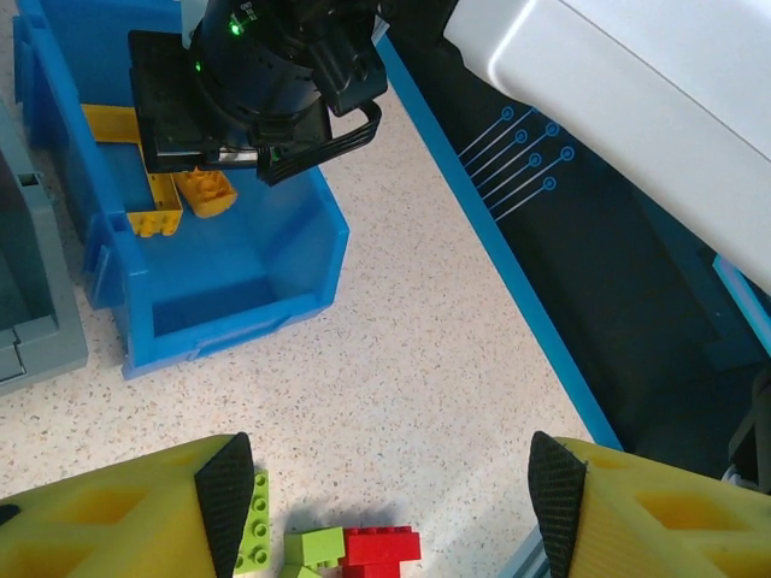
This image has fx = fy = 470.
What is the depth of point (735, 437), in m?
0.215
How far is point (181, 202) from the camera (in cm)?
39.4
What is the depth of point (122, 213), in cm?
25.2
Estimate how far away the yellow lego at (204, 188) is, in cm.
37.6
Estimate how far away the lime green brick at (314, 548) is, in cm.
33.5
